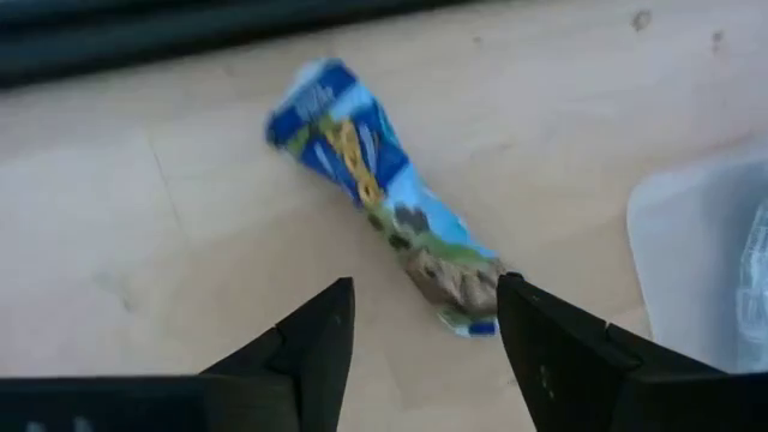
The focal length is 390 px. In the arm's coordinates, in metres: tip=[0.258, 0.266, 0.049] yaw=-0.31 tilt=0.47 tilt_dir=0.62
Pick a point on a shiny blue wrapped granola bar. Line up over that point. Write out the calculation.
Shiny blue wrapped granola bar: pixel (382, 195)
Where the gripper would land: (374, 269)
Error right in the picture ≈ -0.005 m, after correcting for the viewing angle (in raw pixels, the point is right of the landing spot)
Error up in the picture ≈ 0.028 m
Picture right, in the arm's axes = (cos(yaw), sin(yaw)) = (cos(-0.31), sin(-0.31)) = (0.952, -0.305)
Picture up, in the arm's axes = (-sin(yaw), cos(yaw)) = (0.305, 0.952)
Move = error right × picture right + error up × picture up = -0.005 × (0.952, -0.305) + 0.028 × (0.305, 0.952) = (0.004, 0.028) m
New position = tip + move = (0.258, 0.266) + (0.004, 0.028) = (0.262, 0.294) m
Length of the move = √(0.004² + 0.028²) = 0.028 m
Lined up before the move (within 0.02 m)? 0.028 ≥ 0.02, so no
